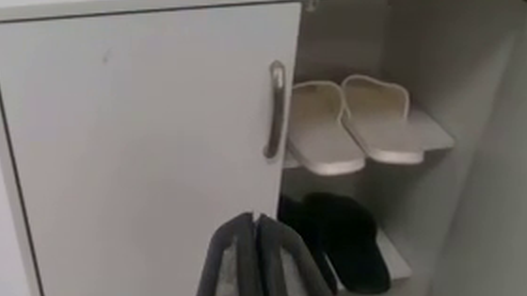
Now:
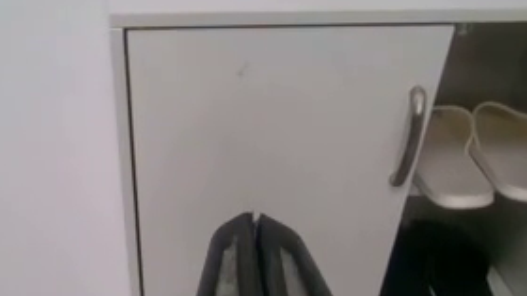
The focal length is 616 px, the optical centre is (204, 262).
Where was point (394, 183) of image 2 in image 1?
[267, 156]
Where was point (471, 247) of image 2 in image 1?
[358, 212]
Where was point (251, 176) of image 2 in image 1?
[130, 160]
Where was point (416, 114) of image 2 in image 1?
[278, 87]
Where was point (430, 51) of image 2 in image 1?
[283, 28]
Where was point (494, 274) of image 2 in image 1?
[381, 235]
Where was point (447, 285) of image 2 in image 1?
[339, 251]
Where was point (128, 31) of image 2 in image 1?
out of view
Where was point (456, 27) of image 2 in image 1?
[303, 4]
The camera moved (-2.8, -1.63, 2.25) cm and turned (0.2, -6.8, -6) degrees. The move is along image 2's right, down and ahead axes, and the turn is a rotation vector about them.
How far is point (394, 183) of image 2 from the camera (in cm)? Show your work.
In image 1: (267, 156)
Lens distortion: small
Corrected for the turn = (267, 156) rotated by (-0.2, 6.8, 6) degrees = (353, 167)
Shift in x = 353 − 394 = -41 px
Pixels from centre = 353 − 204 = 149 px
Depth = (focal length × move right − pixels from centre × move ahead) / shift = (616 × (-2.8) − 149 × 2.25) / (-41) = (-1724.8 − 335.25) / (-41) = -2060.05 / (-41) = 50.2 cm
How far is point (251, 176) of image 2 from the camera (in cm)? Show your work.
In image 1: (130, 160)
Lens distortion: small
Corrected for the turn = (130, 160) rotated by (-0.2, 6.8, 6) degrees = (214, 160)
Shift in x = 214 − 251 = -37 px
Pixels from centre = 214 − 204 = 10 px
Depth = (focal length × move right − pixels from centre × move ahead) / shift = (616 × (-2.8) − 10 × 2.25) / (-37) = (-1724.8 − 22.5) / (-37) = -1747.3 / (-37) = 47.2 cm
